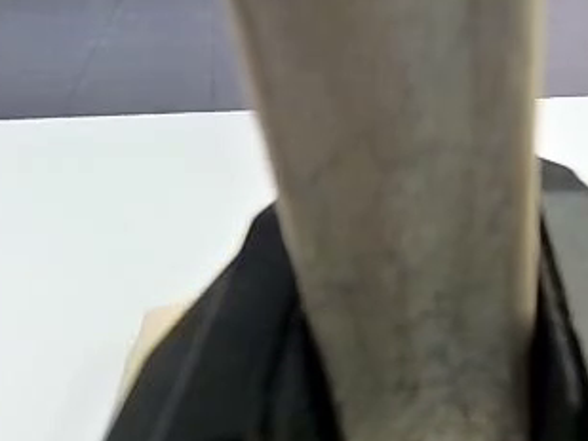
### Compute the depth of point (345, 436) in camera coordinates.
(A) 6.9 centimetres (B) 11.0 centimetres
(A) 6.9 centimetres

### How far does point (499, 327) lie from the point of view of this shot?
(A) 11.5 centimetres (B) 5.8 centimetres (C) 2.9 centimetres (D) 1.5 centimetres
(B) 5.8 centimetres

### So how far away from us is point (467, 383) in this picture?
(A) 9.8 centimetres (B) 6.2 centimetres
(B) 6.2 centimetres

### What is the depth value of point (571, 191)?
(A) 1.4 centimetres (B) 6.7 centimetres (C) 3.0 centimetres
(B) 6.7 centimetres

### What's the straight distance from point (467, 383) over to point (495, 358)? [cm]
0.4 centimetres.

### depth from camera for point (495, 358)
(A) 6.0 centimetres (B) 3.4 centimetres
(A) 6.0 centimetres

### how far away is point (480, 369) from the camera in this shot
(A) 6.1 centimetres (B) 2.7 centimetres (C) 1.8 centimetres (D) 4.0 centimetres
(A) 6.1 centimetres

